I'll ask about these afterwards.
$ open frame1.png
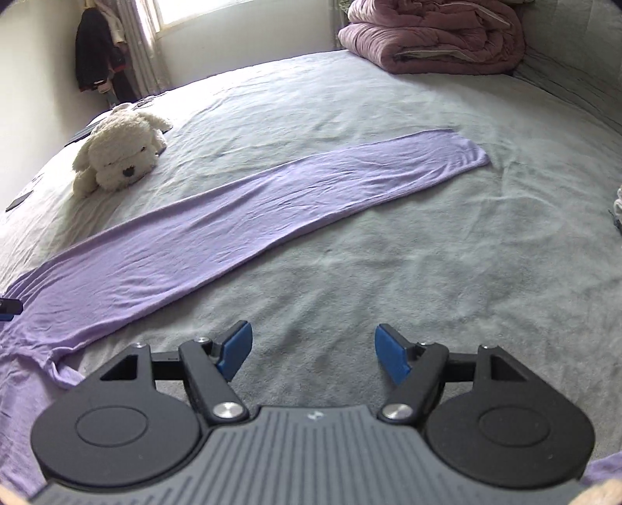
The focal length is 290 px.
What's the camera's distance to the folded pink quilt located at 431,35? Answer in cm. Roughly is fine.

57 cm.

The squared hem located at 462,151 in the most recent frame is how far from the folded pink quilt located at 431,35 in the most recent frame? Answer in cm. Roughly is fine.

57 cm.

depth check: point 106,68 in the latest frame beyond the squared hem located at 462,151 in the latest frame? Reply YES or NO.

YES.

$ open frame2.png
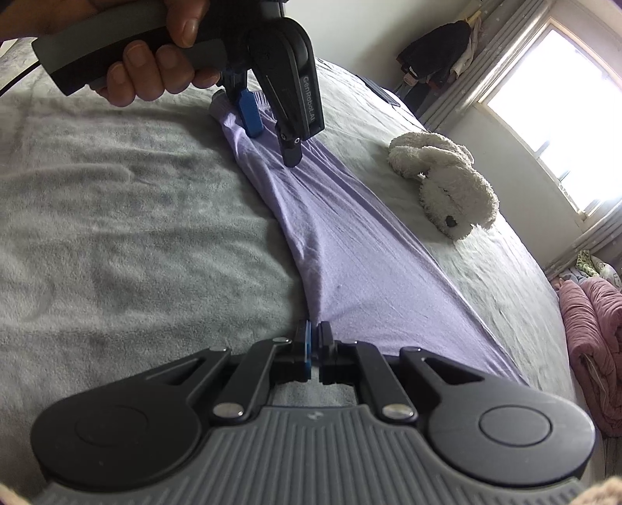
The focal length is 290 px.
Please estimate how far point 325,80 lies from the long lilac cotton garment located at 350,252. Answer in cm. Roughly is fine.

75 cm.

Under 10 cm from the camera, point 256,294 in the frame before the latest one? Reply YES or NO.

NO.

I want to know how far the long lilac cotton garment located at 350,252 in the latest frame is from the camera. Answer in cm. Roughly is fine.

23 cm.

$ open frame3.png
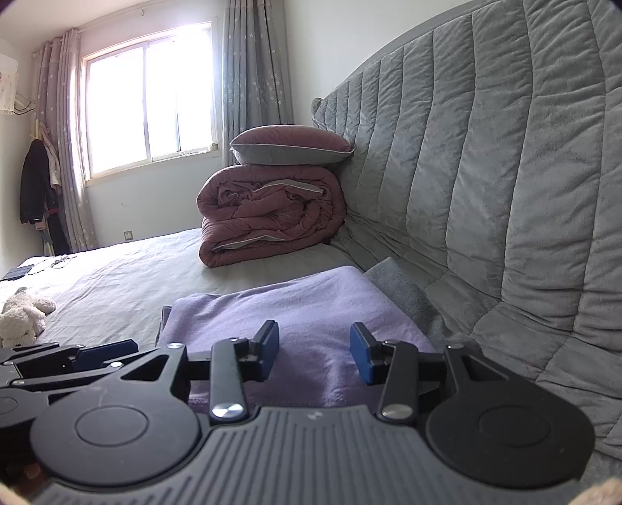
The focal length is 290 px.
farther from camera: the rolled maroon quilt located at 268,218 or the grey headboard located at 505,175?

The rolled maroon quilt.

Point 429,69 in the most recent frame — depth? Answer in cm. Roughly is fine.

52 cm.

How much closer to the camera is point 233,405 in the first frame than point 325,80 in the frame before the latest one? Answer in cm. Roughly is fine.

69 cm.

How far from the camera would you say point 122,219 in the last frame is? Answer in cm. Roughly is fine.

224 cm.

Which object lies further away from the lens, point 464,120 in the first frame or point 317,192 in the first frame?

Point 464,120 in the first frame.

